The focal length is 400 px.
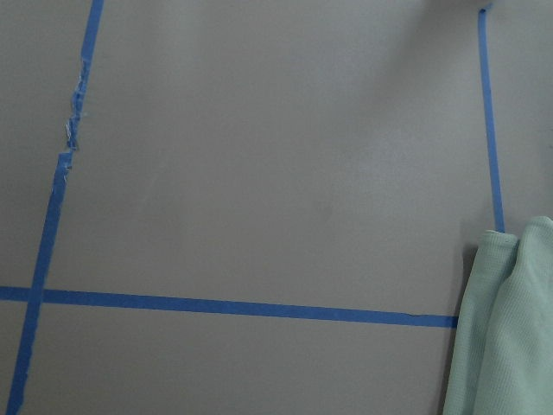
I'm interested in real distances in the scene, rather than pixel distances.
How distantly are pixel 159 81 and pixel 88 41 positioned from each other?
7.0 centimetres

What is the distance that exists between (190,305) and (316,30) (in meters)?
0.290

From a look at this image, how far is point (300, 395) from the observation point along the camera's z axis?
0.312 meters

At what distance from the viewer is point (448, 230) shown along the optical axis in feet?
1.223

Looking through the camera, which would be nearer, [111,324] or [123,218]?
[111,324]

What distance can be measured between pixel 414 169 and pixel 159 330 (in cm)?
26.7

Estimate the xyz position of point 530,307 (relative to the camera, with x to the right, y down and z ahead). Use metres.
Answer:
(0.230, 0.089, 0.365)

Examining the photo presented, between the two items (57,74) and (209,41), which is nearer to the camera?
(57,74)

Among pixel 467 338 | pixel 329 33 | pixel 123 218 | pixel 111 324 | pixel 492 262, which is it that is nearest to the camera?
pixel 111 324

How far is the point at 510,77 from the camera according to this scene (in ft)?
1.428

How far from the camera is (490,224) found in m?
0.384

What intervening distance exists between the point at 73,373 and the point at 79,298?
0.053 metres

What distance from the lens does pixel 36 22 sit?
34.9 centimetres

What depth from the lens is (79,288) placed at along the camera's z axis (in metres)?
0.302

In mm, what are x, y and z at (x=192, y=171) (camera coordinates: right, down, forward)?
(-72, -32, 341)

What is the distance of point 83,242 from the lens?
1.019 feet

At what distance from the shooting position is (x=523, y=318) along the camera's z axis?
360 millimetres

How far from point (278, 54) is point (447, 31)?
0.194 m

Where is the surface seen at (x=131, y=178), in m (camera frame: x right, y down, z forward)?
(-0.119, -0.026, 0.330)

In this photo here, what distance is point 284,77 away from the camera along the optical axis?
38.1cm

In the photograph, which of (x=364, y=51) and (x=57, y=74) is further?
(x=364, y=51)

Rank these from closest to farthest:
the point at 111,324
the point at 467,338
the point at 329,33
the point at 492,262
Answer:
the point at 111,324
the point at 467,338
the point at 492,262
the point at 329,33

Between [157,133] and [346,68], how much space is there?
0.634 ft
